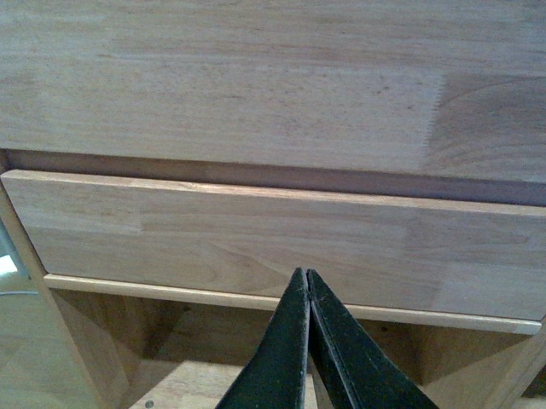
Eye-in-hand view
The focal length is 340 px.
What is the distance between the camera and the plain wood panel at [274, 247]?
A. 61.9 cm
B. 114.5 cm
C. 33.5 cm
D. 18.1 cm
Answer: C
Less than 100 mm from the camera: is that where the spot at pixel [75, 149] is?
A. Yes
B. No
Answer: B
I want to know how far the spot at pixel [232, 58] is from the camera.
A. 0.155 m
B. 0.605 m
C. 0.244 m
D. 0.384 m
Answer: C
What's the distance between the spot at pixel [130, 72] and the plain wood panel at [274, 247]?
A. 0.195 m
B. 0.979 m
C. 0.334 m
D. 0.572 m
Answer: A
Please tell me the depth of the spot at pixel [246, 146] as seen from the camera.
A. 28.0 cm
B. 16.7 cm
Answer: A
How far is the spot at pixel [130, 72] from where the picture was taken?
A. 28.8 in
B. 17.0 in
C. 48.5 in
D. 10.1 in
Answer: D
